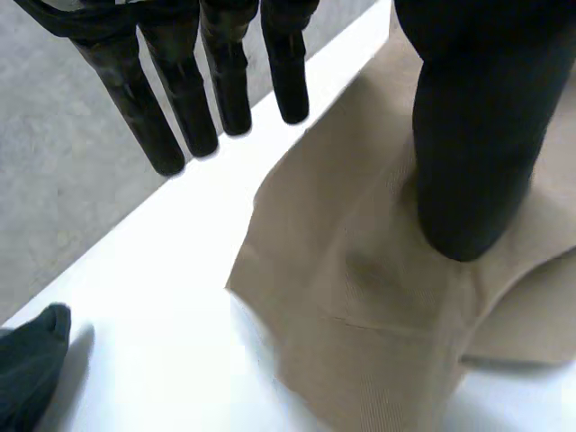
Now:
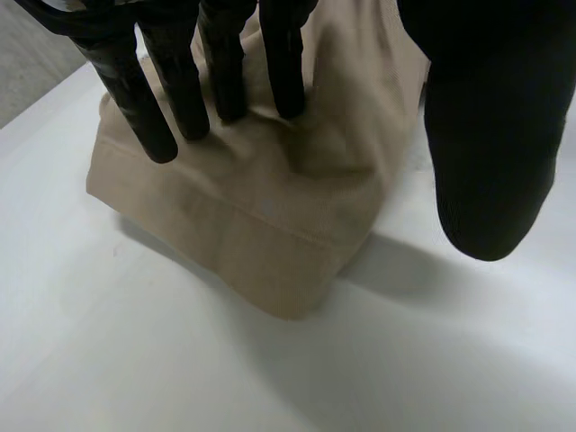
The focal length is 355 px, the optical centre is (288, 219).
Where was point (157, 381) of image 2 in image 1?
out of view
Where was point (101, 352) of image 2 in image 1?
out of view
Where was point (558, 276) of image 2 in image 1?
out of view
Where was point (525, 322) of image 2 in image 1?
out of view
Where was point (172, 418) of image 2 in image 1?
out of view
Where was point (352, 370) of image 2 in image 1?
out of view
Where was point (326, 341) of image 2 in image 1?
out of view
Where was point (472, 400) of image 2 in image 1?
out of view
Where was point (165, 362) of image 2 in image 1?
out of view
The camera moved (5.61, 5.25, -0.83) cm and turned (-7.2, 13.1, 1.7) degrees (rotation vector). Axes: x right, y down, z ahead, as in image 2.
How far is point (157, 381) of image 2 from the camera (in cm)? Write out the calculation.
Match in image 1: out of view, so can't triangulate
Estimated depth ~ 16.5 cm
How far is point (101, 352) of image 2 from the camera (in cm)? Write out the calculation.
Match in image 1: out of view, so can't triangulate
Estimated depth ~ 18.1 cm
